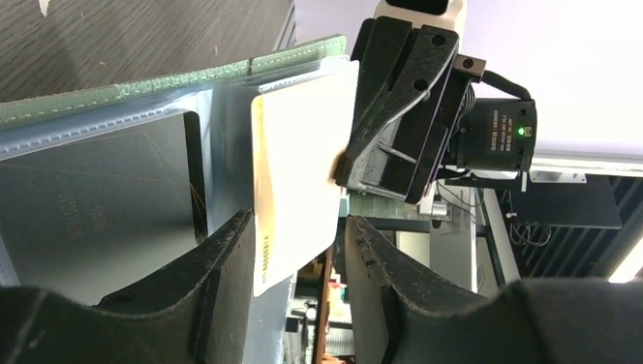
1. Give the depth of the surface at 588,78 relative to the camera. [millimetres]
726
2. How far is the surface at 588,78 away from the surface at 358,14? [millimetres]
413
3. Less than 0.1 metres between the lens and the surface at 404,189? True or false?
False.
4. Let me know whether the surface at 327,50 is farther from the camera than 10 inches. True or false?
False.
